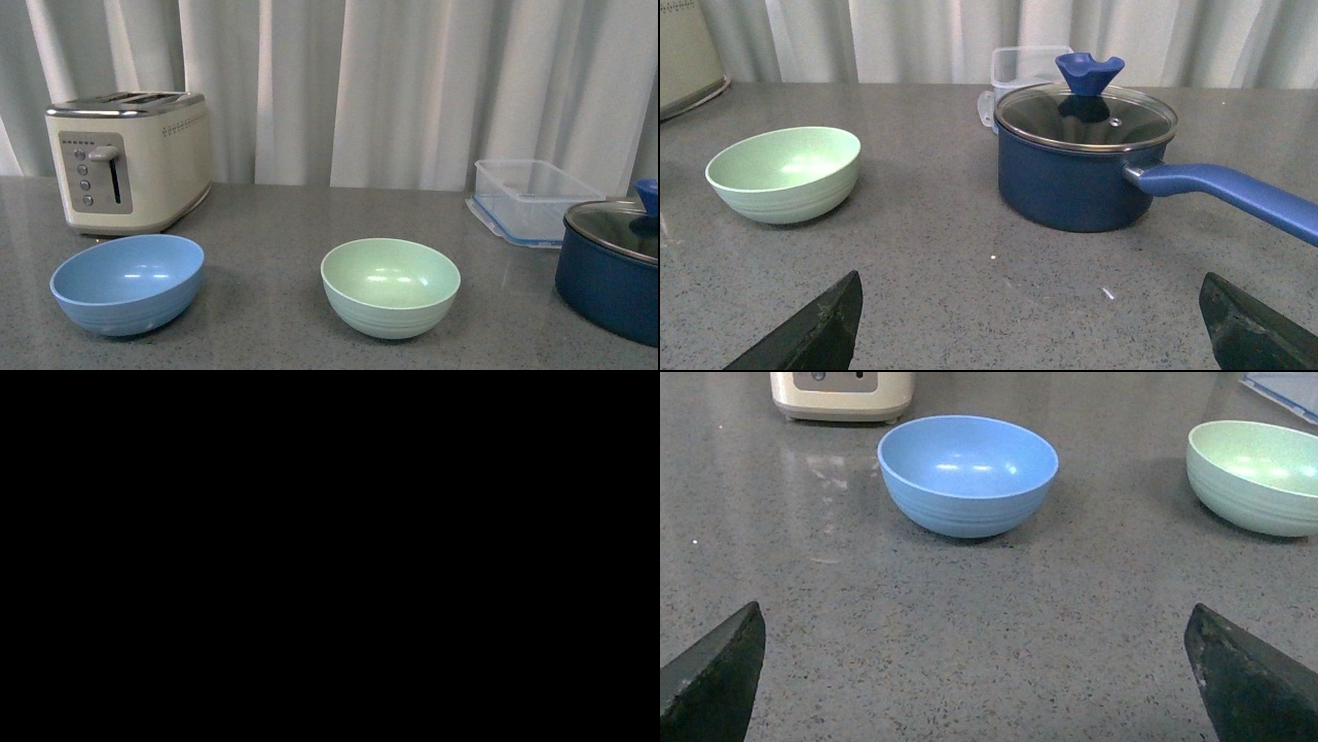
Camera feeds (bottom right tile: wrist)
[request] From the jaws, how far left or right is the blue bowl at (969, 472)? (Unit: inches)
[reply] right by 1.2 in
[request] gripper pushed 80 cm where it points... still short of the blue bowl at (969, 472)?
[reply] no
